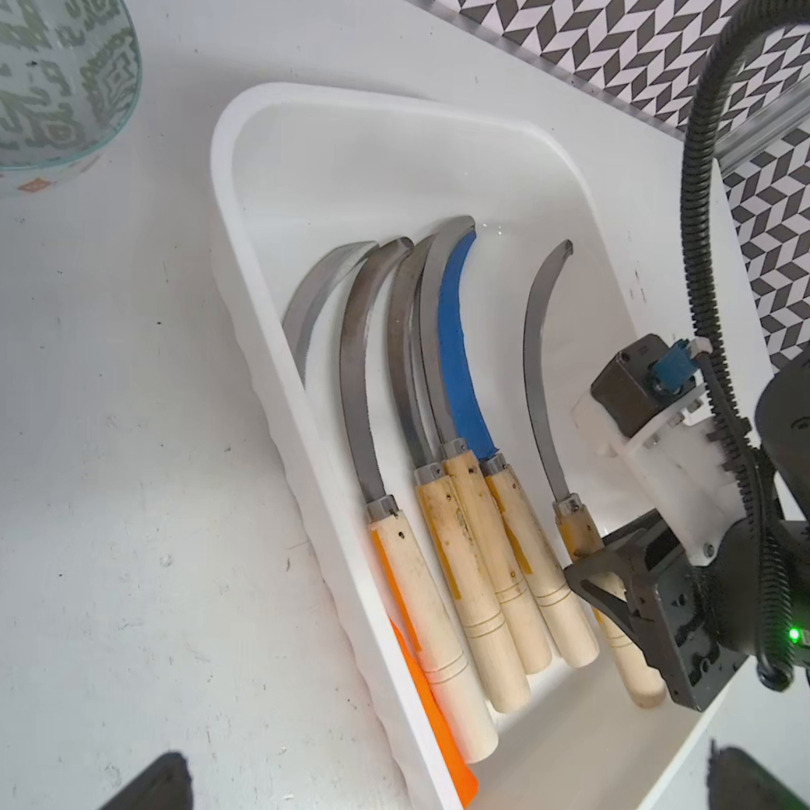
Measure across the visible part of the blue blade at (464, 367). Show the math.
Real size ≈ 13.2 cm
Endpoints: (453, 249), (473, 451)
Size in the image = sqrt((473 - 453)^2 + (451 - 249)^2) = 203 px
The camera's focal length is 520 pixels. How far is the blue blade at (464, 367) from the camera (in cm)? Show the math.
Distance from the camera = focal length * real size / size in the image = 520 * 13.2 / 203 = 33.8 cm
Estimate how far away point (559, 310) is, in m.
0.391
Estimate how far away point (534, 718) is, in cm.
32.4
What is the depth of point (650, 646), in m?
0.245
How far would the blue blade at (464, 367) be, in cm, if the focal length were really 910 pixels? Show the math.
Distance from the camera = focal length * real size / size in the image = 910 * 13.2 / 203 = 59.2 cm
